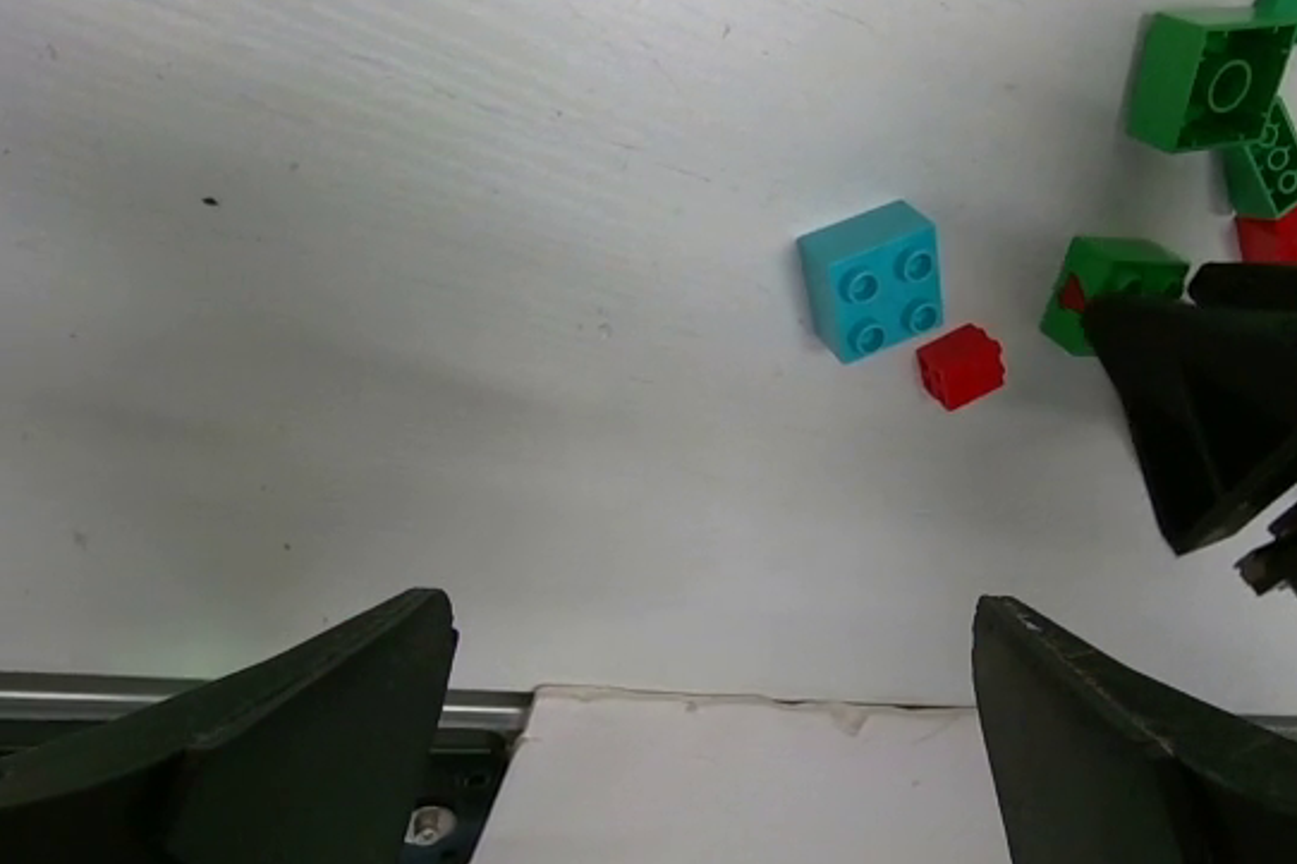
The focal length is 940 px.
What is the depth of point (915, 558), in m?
0.346
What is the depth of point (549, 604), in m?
0.298
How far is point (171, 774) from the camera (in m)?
0.079
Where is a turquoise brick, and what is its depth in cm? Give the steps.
Location: (872, 266)
Endpoints: (809, 305), (937, 258)
Span in pixels = sqrt((937 - 809)^2 + (305 - 258)^2) = 136 px
Actual span: about 3.6 cm
Depth = focal length * actual span / span in pixels = 940 * 3.6 / 136 = 24.9 cm
